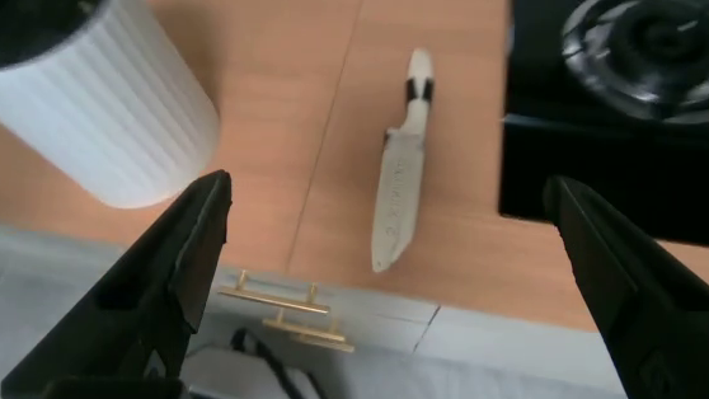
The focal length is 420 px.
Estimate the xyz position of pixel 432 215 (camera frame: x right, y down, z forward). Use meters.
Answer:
(0.077, 0.016, 0.408)

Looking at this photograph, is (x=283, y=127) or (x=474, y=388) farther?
(x=474, y=388)

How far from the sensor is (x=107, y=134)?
1.071 feet

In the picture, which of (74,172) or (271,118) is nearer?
(74,172)

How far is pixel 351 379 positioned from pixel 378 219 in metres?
0.806

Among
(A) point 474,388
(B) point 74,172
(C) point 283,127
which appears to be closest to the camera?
(B) point 74,172

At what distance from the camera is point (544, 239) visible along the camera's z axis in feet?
1.279

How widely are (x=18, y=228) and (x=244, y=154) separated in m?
0.253

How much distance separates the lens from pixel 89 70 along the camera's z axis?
0.945 ft

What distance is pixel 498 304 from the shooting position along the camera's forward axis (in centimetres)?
37.2

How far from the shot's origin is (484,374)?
3.423ft

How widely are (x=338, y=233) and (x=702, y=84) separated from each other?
430mm

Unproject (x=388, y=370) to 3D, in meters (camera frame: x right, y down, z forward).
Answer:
(0.088, 0.443, 1.070)

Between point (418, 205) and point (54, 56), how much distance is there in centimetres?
31.4

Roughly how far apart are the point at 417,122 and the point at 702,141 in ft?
0.973

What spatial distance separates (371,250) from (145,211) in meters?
0.238

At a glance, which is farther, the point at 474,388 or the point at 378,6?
the point at 474,388

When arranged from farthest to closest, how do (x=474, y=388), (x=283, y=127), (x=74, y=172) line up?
(x=474, y=388) → (x=283, y=127) → (x=74, y=172)

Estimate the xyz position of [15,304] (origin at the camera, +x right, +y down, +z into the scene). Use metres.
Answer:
(-1.061, 0.328, 1.293)

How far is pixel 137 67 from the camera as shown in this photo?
0.323 m

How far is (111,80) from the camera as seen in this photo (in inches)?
12.01

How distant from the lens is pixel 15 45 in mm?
269

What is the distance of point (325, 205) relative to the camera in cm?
42.1
